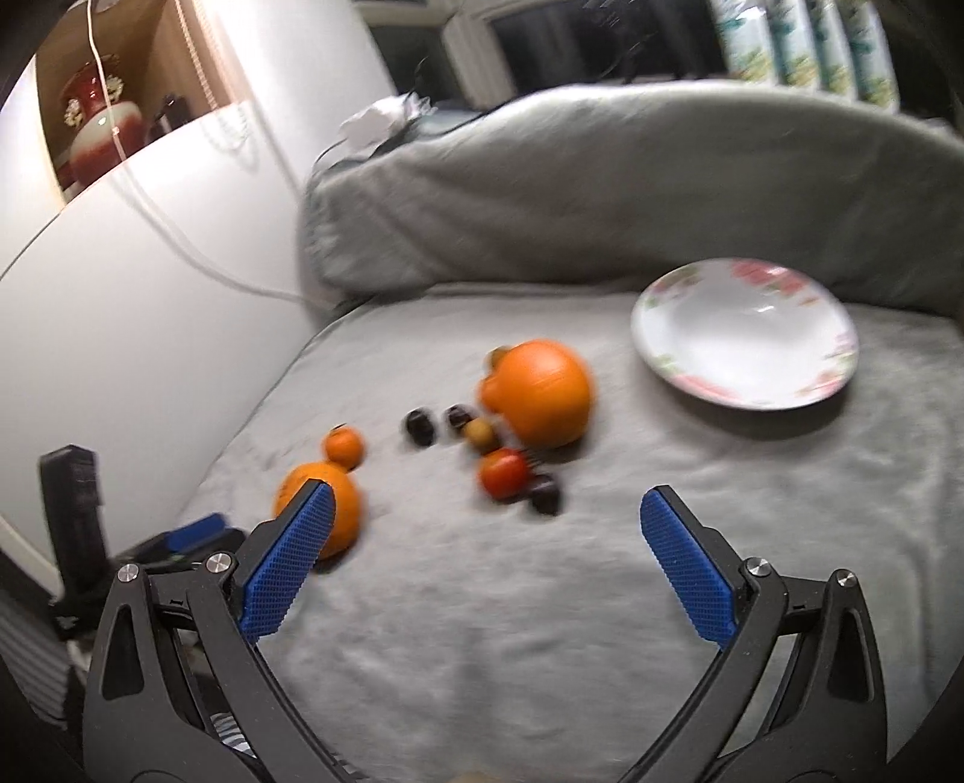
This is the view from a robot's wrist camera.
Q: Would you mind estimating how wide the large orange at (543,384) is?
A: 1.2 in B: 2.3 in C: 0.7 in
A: B
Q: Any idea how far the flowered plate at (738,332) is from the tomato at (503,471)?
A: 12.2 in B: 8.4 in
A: B
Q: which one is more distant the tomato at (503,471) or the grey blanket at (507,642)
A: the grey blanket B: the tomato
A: B
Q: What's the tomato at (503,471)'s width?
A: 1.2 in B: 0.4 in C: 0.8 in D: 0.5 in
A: A
